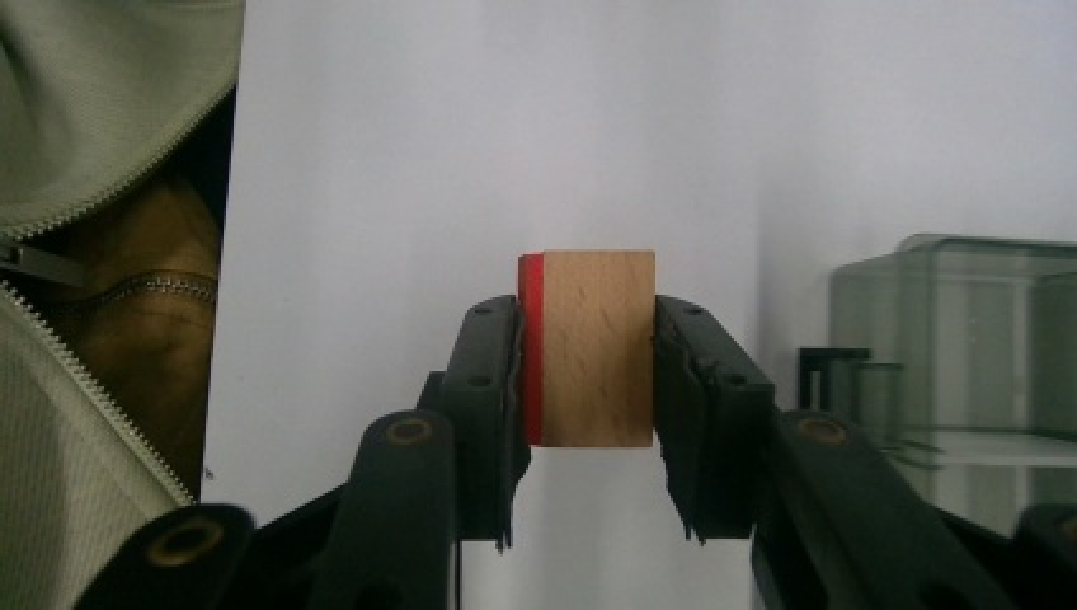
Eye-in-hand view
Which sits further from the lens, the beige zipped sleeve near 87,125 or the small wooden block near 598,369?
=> beige zipped sleeve
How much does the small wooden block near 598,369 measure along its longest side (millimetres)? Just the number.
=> 29
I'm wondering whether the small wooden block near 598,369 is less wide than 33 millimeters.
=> Yep
